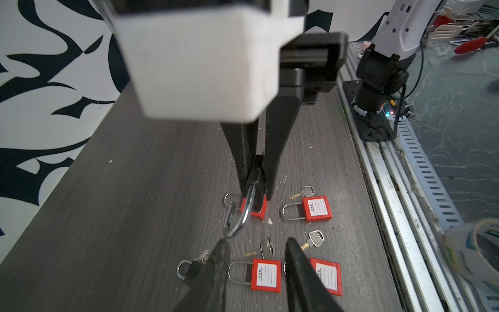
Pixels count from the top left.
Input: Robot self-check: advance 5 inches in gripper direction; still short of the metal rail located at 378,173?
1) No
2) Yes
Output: 2
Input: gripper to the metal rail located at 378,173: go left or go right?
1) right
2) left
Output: 1
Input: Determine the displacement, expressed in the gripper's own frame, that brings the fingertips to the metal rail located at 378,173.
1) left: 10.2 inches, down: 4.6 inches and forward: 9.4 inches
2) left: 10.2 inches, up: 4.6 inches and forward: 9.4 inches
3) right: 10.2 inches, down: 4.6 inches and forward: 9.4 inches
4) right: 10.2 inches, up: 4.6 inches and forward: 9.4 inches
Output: 3
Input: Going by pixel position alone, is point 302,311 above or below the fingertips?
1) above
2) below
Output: 2
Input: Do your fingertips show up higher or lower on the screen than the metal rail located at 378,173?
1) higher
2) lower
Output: 2
